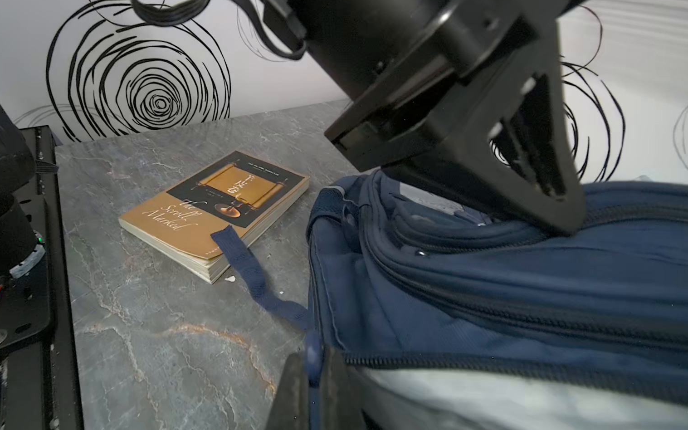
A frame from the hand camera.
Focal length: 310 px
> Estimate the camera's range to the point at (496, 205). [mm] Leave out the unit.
125
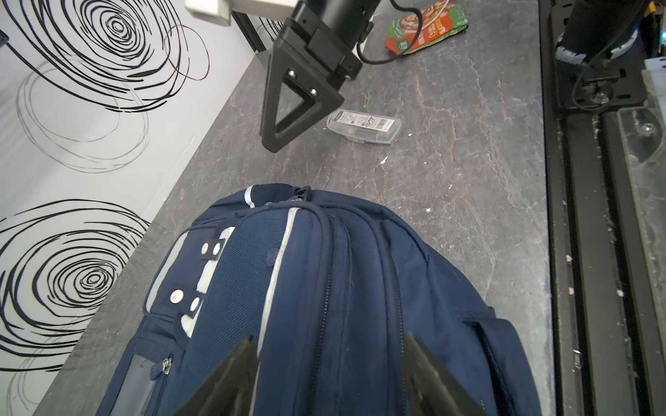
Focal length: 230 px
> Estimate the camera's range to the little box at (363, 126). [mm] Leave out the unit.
378
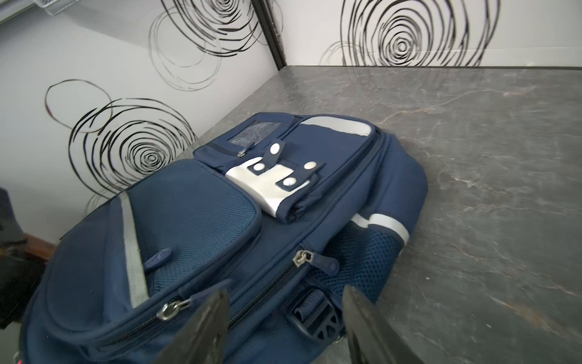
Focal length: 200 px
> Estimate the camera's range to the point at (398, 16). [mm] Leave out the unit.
428
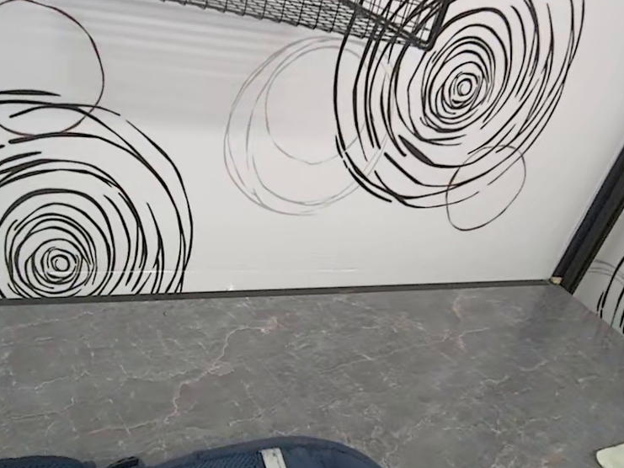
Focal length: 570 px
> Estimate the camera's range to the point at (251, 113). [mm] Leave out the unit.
629
